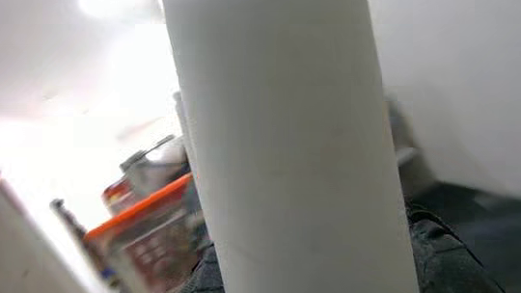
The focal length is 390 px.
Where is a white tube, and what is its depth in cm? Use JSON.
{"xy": [275, 54], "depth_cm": 5.4}
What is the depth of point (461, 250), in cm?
7.2
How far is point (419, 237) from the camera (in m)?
0.077
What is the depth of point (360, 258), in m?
0.057
